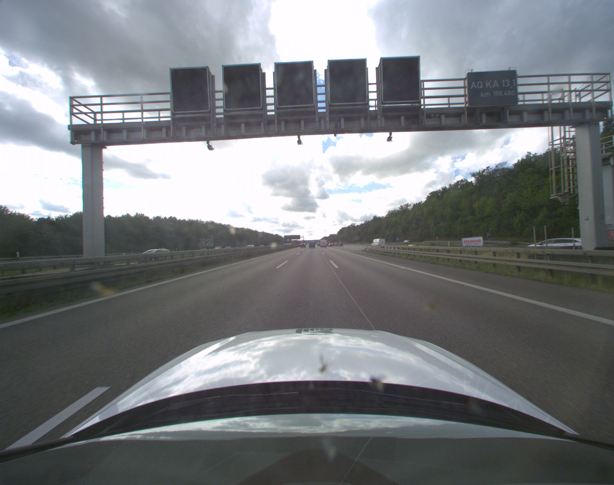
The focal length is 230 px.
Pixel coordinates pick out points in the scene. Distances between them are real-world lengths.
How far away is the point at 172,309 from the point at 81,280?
4449 mm

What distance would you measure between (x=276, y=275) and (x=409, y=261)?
1154 centimetres

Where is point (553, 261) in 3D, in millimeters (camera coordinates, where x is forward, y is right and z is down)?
(8271, 8699, 722)

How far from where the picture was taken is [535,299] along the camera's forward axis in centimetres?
577

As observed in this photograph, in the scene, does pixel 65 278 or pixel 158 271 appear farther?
pixel 158 271

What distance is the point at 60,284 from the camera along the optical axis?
6700 millimetres

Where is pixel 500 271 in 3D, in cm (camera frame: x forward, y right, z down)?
(1045, 861, 134)

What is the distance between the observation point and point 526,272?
9646 mm

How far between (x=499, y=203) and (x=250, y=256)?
226 feet

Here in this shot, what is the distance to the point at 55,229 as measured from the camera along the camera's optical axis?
43.2m

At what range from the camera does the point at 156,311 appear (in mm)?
5324

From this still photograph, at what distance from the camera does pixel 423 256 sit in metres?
19.5

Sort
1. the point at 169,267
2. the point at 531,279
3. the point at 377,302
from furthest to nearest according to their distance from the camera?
the point at 169,267, the point at 531,279, the point at 377,302

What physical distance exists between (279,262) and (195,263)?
5.98 metres

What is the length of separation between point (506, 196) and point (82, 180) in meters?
86.8

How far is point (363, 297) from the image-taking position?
6.42 meters

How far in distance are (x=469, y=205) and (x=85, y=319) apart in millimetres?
89502

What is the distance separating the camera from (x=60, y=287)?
22.8 ft

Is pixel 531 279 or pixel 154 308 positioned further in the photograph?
pixel 531 279

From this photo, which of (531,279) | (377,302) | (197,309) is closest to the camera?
(197,309)

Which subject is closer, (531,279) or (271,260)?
(531,279)

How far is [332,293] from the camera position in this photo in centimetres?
692

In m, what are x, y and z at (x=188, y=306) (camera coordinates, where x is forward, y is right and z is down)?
(5.82, -3.12, 1.63)
